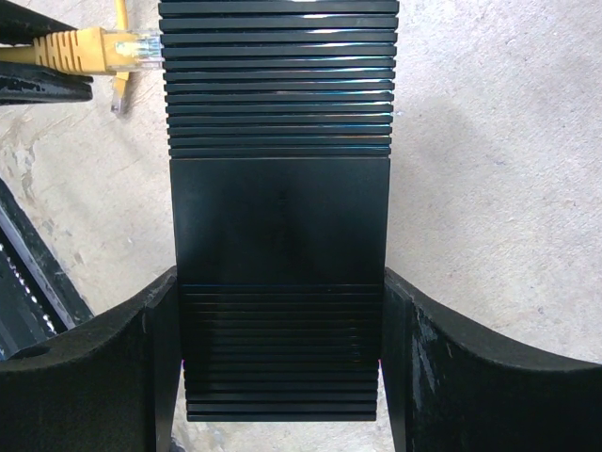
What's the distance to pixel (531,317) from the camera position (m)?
0.194 m
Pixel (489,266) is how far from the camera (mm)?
199 mm
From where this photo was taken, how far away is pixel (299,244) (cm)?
12.6 cm
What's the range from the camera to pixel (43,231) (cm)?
29.5 cm
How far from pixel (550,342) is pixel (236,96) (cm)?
18.0 cm
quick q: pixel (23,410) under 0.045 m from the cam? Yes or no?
No
